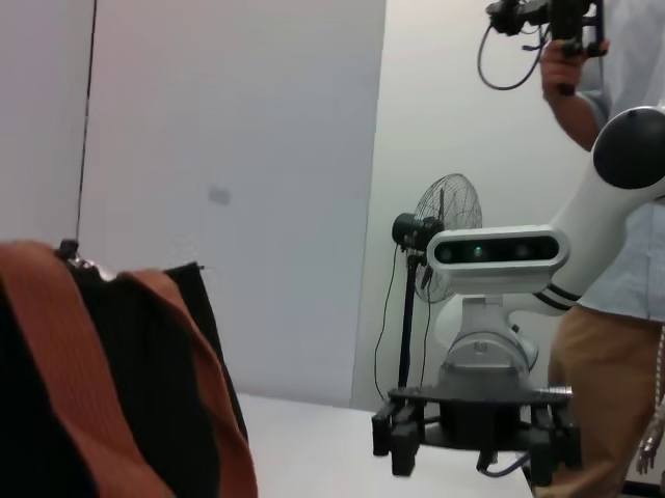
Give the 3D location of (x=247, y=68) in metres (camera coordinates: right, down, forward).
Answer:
(-0.104, -0.245, 0.849)

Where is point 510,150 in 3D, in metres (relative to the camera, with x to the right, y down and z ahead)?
(0.610, -0.334, 2.098)

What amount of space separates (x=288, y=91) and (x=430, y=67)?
54.50 inches

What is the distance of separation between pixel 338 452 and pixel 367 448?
33mm

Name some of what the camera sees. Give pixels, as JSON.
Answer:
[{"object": "fan", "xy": [442, 222]}, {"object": "bag", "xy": [157, 342]}, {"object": "person", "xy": [636, 272]}]

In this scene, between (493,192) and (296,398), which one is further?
(493,192)

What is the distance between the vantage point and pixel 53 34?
2.588 ft

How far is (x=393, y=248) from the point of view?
2147mm

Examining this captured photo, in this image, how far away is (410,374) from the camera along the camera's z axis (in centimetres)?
216.4

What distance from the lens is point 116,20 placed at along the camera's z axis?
2.847ft

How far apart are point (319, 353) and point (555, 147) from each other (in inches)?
60.19

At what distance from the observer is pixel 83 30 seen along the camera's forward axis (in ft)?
2.79

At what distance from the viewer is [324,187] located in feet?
2.76

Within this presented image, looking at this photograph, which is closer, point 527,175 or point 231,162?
point 231,162

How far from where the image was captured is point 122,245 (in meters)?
0.87

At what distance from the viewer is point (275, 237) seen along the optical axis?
85.0cm

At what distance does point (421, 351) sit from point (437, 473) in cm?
155.3
